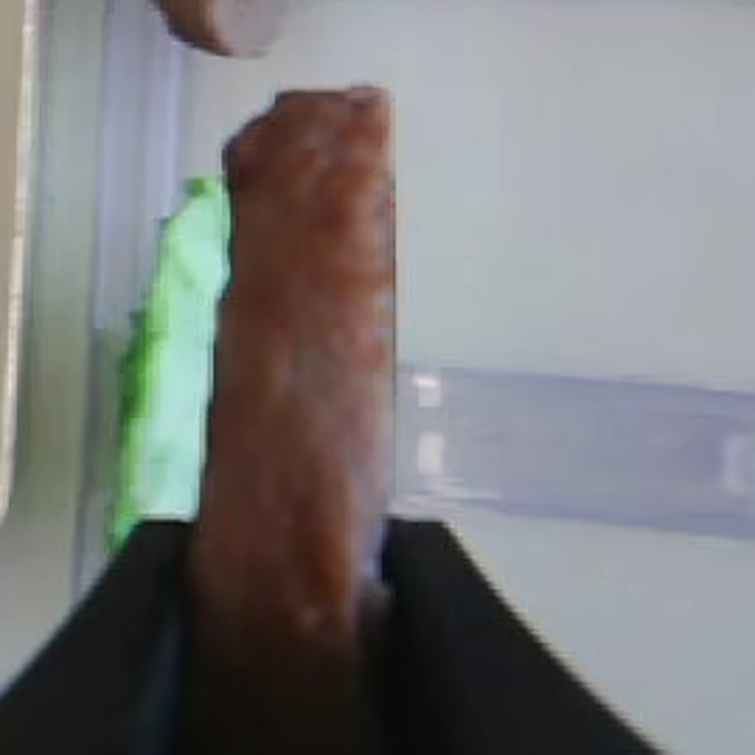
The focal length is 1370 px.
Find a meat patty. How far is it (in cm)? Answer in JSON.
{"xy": [287, 590], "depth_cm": 9.6}
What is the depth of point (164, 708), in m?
0.094
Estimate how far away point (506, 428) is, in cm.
32.7
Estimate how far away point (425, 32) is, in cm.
33.1
